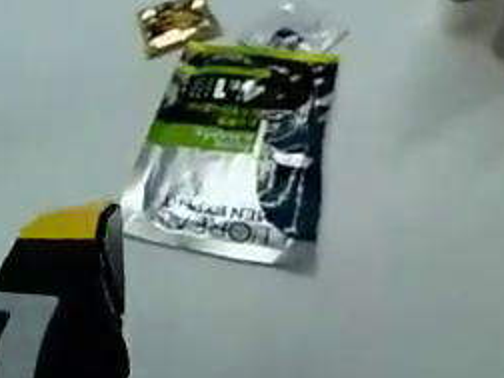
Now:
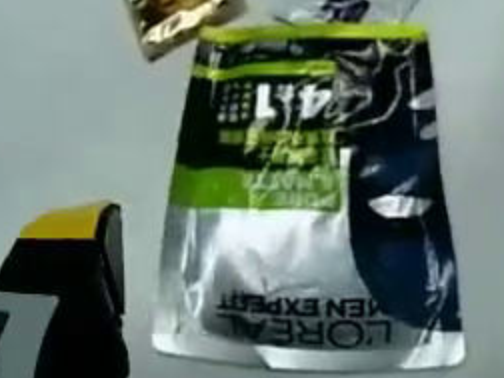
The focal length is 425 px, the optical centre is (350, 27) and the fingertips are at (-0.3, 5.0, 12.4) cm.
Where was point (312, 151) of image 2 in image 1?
[244, 119]
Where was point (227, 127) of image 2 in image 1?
[193, 100]
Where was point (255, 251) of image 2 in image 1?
[194, 174]
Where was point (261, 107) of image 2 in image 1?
[217, 91]
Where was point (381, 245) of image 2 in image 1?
[274, 181]
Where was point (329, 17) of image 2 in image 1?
[274, 44]
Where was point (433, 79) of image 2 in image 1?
[334, 88]
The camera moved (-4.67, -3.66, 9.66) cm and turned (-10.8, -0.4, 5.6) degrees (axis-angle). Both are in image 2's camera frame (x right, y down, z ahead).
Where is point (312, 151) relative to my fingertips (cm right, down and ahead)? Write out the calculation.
Same point in image 1: (244, 119)
Lens distortion: small
Corrected for the turn = (244, 119) rotated by (10.8, 0.4, -5.6) degrees = (255, 47)
Disparity in y = 47 - 151 = -104 px
Pixels from centre = 47 - 27 = 20 px
Depth = (focal length * move down - pixels from centre * move ahead) / disparity = (425 * (-3.66) - 20 * 9.66) / (-104) = (-1555.5 - 193.2) / (-104) = -1748.7 / (-104) = 16.8 cm
Right of the camera = (x - centre x) * depth / focal length = (312 - 350) * 16.8 / 425 = -1.5 cm
Down from the camera = (y - centre y) * depth / focal length = (151 - 27) * 16.8 / 425 = 4.9 cm
From the fingertips = (right, down, depth) - fingertips = (-1.5, 4.9, 16.8) - (-0.3, 5.0, 12.4) = (-1.2, -0.1, 4.4) cm
Would the fingertips close on that exact spot? no
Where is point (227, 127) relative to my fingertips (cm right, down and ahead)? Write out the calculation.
Same point in image 1: (193, 100)
Lens distortion: large, but it mostly cancels out here
Corrected for the turn = (193, 100) rotated by (10.8, 0.4, -5.6) degrees = (203, 34)
Disparity in y = 34 - 127 = -93 px
Pixels from centre = 34 - 27 = 7 px
Depth = (focal length * move down - pixels from centre * move ahead) / disparity = (425 * (-3.66) - 7 * 9.66) / (-93) = (-1555.5 - 67.62) / (-93) = -1623.12 / (-93) = 17.5 cm
Right of the camera: about -5.3 cm
Down from the camera: about 4.3 cm
From the fingertips = (right, down, depth) - fingertips = (-5.3, 4.3, 17.5) - (-0.3, 5.0, 12.4) = (-5.0, -0.7, 5.1) cm
Would the fingertips close on that exact spot? no
